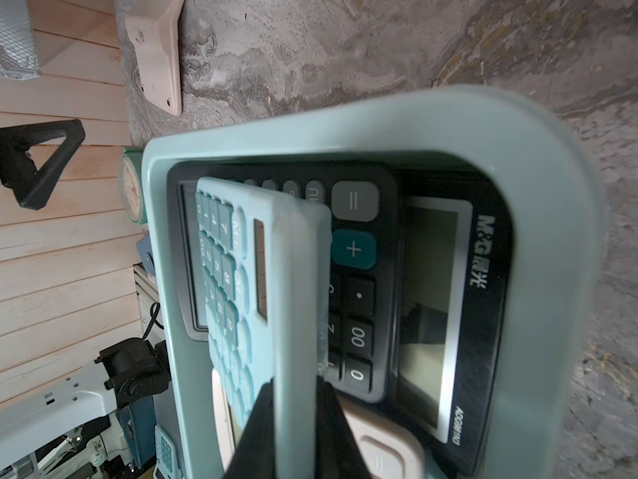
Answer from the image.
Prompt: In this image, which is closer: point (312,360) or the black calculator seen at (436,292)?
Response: point (312,360)

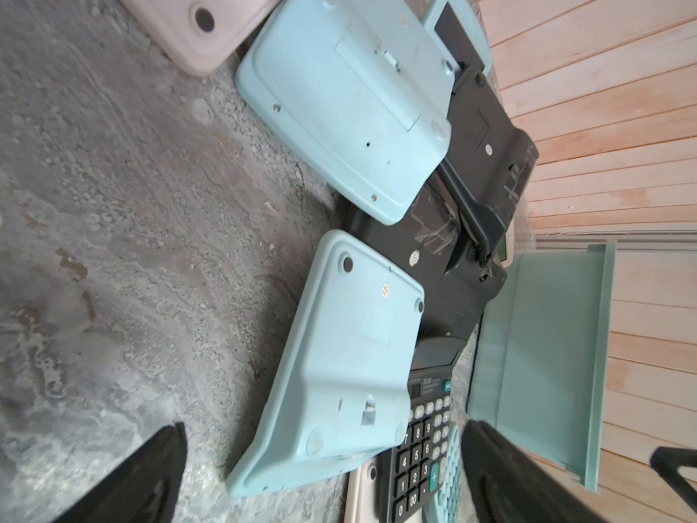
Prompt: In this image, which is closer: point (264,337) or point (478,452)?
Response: point (478,452)

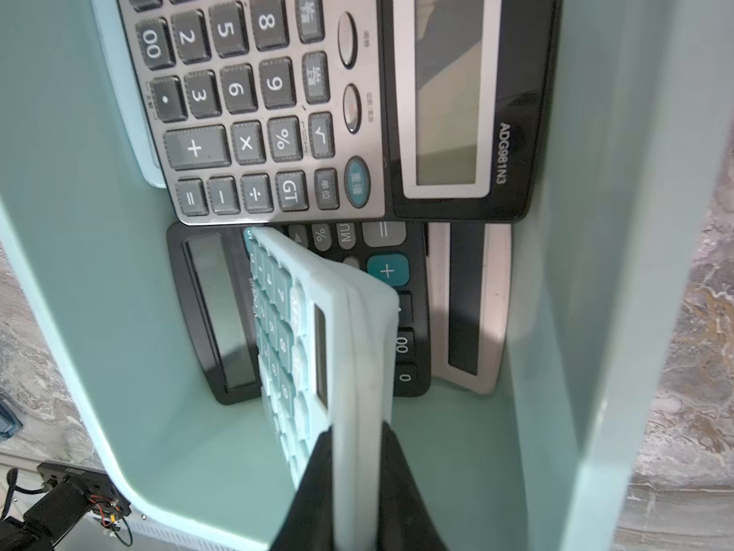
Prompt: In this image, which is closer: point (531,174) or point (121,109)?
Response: point (531,174)

